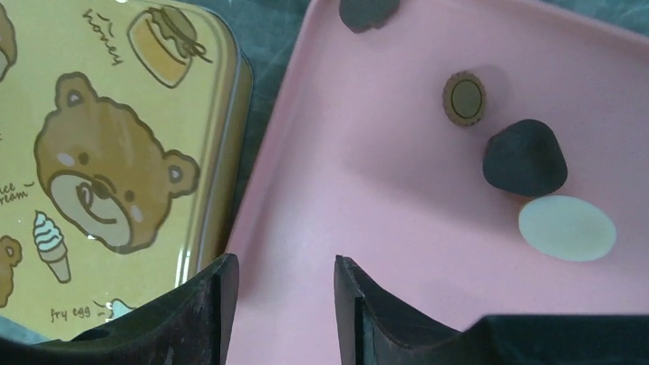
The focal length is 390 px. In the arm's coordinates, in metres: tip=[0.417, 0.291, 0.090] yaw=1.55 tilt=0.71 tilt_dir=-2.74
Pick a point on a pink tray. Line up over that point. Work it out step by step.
Pink tray: pixel (370, 190)
Where the gripper would land: (337, 219)
Gap right in the picture ≈ 0.018 m
Gap up in the picture ≈ 0.016 m
Picture right, in the arm's axes = (cos(yaw), sin(yaw)) = (cos(1.55), sin(1.55)) = (0.021, 1.000)
Picture up, in the arm's axes = (-sin(yaw), cos(yaw)) = (-1.000, 0.021)
Move = gap right * picture right + gap up * picture up = 0.018 * (0.021, 1.000) + 0.016 * (-1.000, 0.021) = (-0.016, 0.018) m
New position = tip + move = (0.417, 0.291) + (-0.016, 0.018) = (0.401, 0.309) m
Distance to move = sqrt((-0.016)^2 + 0.018^2) = 0.024 m
Lined up before moving (within 0.02 m)? 0.024 >= 0.02, so no
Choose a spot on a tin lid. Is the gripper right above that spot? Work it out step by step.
Tin lid: pixel (463, 90)
Where the gripper would land: (337, 219)
Gap right in the picture ≈ 0.060 m
Gap up in the picture ≈ 0.066 m
Picture right, in the arm's axes = (cos(yaw), sin(yaw)) = (cos(1.55), sin(1.55)) = (0.021, 1.000)
Picture up, in the arm's axes = (-sin(yaw), cos(yaw)) = (-1.000, 0.021)
Move = gap right * picture right + gap up * picture up = 0.060 * (0.021, 1.000) + 0.066 * (-1.000, 0.021) = (-0.065, 0.061) m
New position = tip + move = (0.417, 0.291) + (-0.065, 0.061) = (0.352, 0.352) m
Distance to move = sqrt((-0.065)^2 + 0.061^2) = 0.089 m
Lined up (within 0.02 m)? 0.089 >= 0.02, so no
